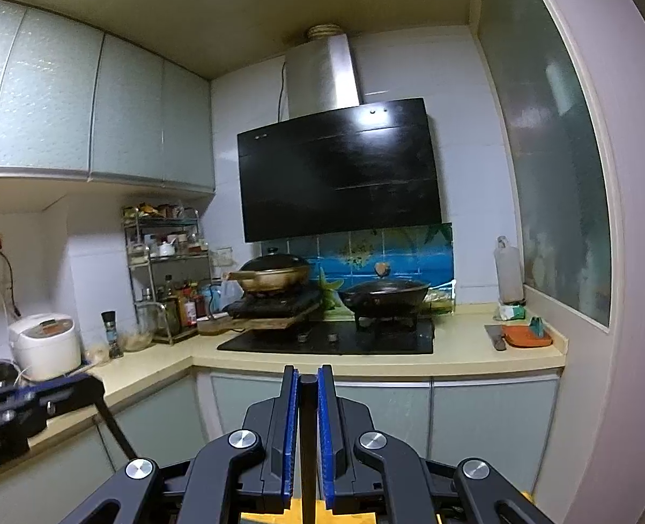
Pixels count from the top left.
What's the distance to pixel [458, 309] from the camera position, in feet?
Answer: 4.2 feet
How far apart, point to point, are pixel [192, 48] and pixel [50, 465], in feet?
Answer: 5.6 feet
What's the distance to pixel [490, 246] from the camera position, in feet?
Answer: 4.0 feet
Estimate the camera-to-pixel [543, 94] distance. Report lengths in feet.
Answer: 2.2 feet
